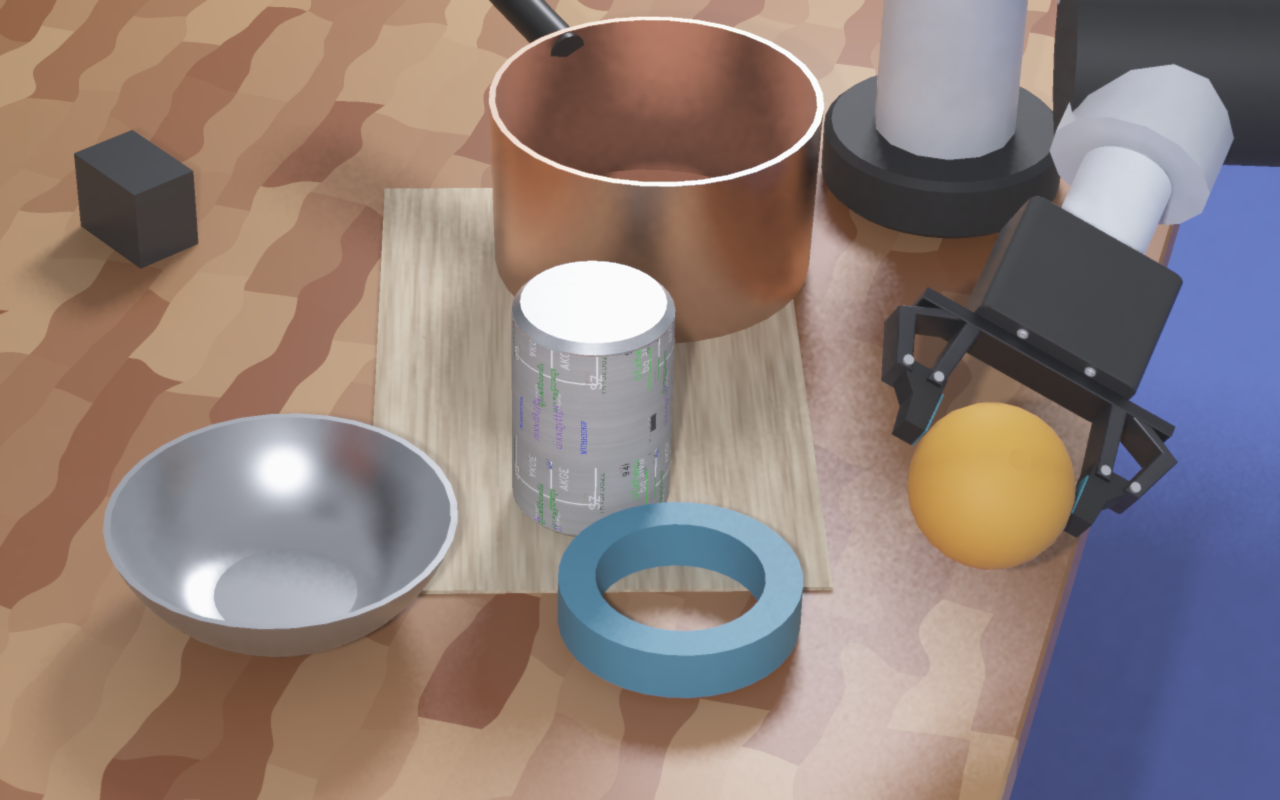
Operator: How much distance lies between the can near x=590, y=394 and the block near x=136, y=198, point to point, in centimeters?
Robot: The segment joining the can near x=590, y=394 and the block near x=136, y=198 has a length of 33 cm.
Operator: Estimate the real-world distance between the pot near x=659, y=132 and the spot at pixel x=763, y=684. Use centimeters.
Robot: distance from the pot near x=659, y=132 to the spot at pixel x=763, y=684 is roughly 42 cm
Operator: Compute the depth of the spot at pixel x=379, y=458 in camera coordinates. Use centimeters.
Robot: The spot at pixel x=379, y=458 lies at roughly 148 cm from the camera.
Operator: Taking 70 cm as the threshold, is the can near x=590, y=394 beyond it from the camera?
Robot: yes
Operator: How far does the spot at pixel x=318, y=83 lie from the point of view of this shot, in centimeters?
Robot: The spot at pixel x=318, y=83 lies at roughly 183 cm from the camera.
Operator: How far apart, point to point, are the spot at pixel x=379, y=458 and the spot at pixel x=707, y=589, in centimeters?
Robot: The actual distance between the spot at pixel x=379, y=458 and the spot at pixel x=707, y=589 is close to 16 cm.
Operator: Compare the spot at pixel x=763, y=684 with the block near x=136, y=198: which one is closer to the camera?
Robot: In this photo, of the spot at pixel x=763, y=684 and the block near x=136, y=198, the one closer to the camera is the spot at pixel x=763, y=684.
Operator: What is the direct line distance between the spot at pixel x=937, y=102 and the spot at pixel x=304, y=141, in centimeters?
Robot: Going straight from the spot at pixel x=937, y=102 to the spot at pixel x=304, y=141 covers 35 cm.
